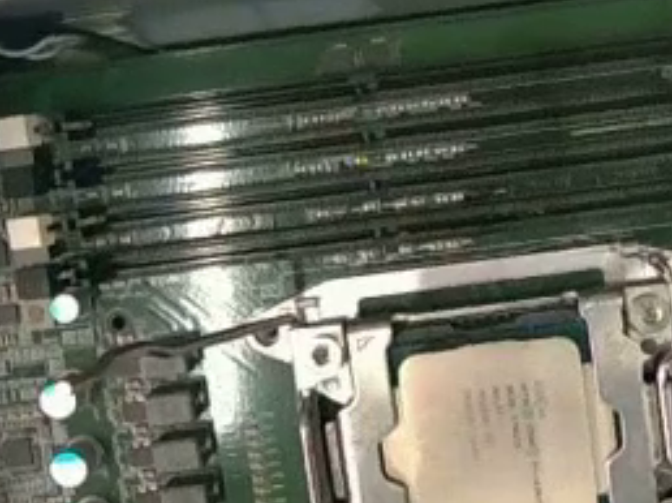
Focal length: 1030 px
How far from the camera would you say the point at (576, 467) is, in metres?
Answer:
0.221m
Estimate the distance from the camera to the point at (399, 27). (Unit: metres)
Answer:
0.218m
How far does the camera sit from the point at (360, 16), in metres?
Answer:
0.215m
Estimate the distance from the camera to the point at (623, 274). (Unit: metres)
Answer:
0.219m
